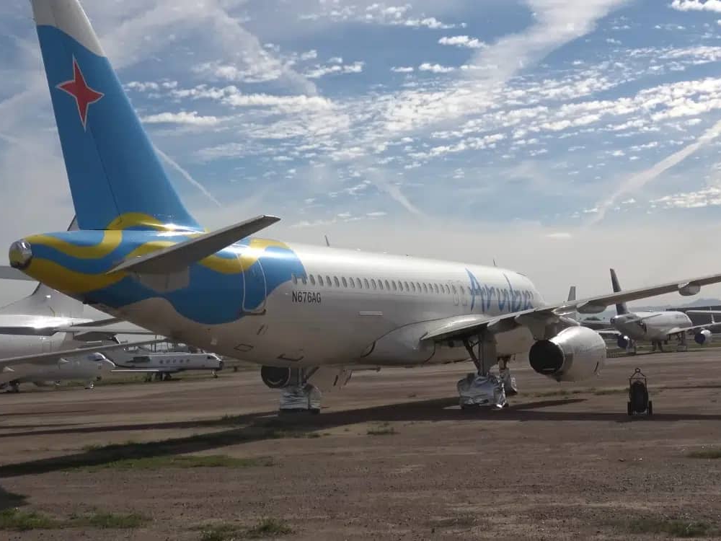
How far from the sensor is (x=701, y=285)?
20766mm

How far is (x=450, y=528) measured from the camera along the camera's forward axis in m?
7.87

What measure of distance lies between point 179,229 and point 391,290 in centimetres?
772

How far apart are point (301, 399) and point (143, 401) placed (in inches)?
537

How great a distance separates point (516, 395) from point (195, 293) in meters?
15.3

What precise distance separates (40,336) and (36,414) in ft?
16.8

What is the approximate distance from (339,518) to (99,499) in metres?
3.40

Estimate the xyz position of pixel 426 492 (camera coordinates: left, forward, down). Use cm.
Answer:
(-77, 995, 258)

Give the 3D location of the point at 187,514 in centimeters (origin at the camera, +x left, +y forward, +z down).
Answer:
(185, 906, 260)

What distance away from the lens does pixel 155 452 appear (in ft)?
49.1

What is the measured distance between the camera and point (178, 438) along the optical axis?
17.5 m

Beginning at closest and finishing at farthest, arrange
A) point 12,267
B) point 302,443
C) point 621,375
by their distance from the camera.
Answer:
point 12,267, point 302,443, point 621,375

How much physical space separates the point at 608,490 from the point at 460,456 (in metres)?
3.83

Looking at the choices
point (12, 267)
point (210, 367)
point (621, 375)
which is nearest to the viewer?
point (12, 267)

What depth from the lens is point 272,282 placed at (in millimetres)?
17358

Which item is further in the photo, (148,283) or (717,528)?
(148,283)

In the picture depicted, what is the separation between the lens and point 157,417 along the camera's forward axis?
2406 centimetres

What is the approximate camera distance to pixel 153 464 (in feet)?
43.5

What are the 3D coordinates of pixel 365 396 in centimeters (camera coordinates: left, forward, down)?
(-17, 3046, 450)

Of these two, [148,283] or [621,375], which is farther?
[621,375]

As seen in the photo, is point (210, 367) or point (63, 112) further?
point (210, 367)

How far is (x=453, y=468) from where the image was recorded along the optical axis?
38.9ft

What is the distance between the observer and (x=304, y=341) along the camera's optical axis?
18.7 meters
